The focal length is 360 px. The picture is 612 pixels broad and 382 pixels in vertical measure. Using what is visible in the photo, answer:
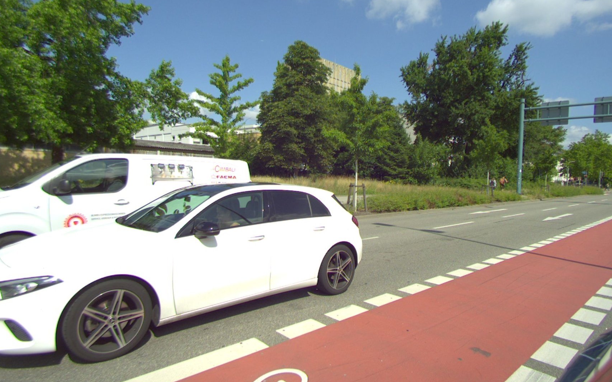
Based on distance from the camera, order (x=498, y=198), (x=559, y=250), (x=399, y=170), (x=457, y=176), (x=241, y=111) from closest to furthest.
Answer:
1. (x=559, y=250)
2. (x=241, y=111)
3. (x=498, y=198)
4. (x=399, y=170)
5. (x=457, y=176)

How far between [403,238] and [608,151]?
303 feet

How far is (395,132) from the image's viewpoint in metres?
36.0

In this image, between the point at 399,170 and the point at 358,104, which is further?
the point at 399,170

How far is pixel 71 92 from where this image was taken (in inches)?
671

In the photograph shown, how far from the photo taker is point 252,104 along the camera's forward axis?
22377 mm

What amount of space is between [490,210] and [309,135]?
12.9 meters

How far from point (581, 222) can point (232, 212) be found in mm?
15012

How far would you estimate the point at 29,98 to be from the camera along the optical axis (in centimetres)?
1346

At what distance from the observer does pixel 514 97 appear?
37.3 metres

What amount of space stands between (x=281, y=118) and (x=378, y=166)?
16.2 m

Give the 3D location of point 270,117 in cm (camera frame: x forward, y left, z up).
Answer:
(2571, 259, 516)

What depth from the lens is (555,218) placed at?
49.1ft

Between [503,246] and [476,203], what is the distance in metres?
14.1

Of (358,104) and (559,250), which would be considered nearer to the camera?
(559,250)

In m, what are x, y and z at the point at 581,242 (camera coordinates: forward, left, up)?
(9.05, -6.96, -1.26)

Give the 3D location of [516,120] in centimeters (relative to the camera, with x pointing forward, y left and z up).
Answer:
(4251, -2530, 820)

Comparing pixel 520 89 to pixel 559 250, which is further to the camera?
pixel 520 89

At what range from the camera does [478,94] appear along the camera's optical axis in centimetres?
3733

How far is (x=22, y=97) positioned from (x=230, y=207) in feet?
45.2

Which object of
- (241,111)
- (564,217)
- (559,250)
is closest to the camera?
(559,250)

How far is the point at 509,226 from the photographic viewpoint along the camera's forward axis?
479 inches

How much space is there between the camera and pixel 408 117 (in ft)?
134
